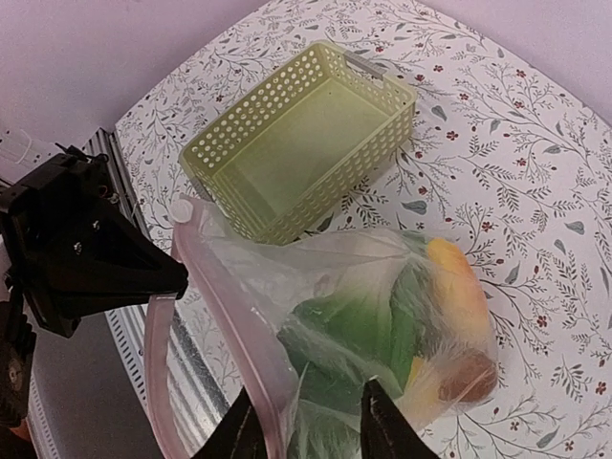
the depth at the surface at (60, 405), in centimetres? 46.6cm or so.
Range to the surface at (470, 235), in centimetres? It's about 36.9cm away.
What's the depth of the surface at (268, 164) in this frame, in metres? Looks like 0.494m.
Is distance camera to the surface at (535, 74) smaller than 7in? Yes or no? No
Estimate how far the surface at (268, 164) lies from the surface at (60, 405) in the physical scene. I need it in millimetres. roughly 645mm
